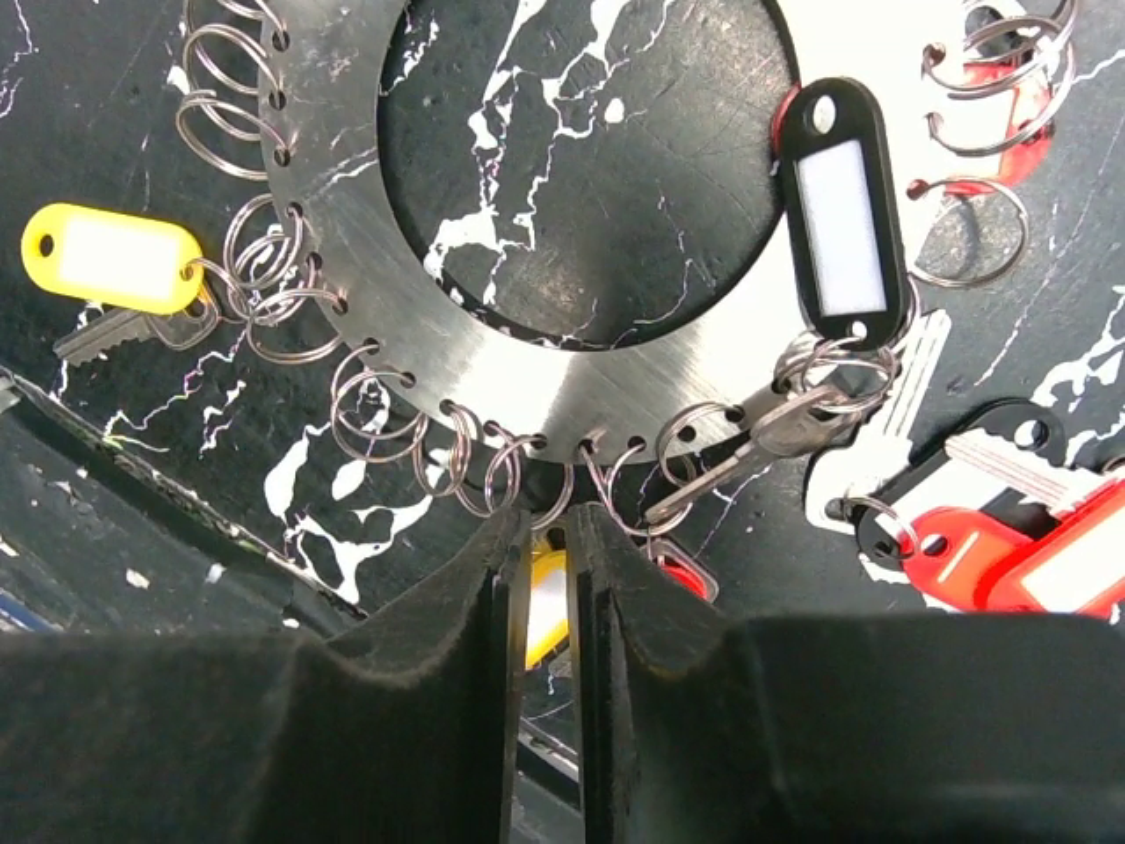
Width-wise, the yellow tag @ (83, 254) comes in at 22 mm.
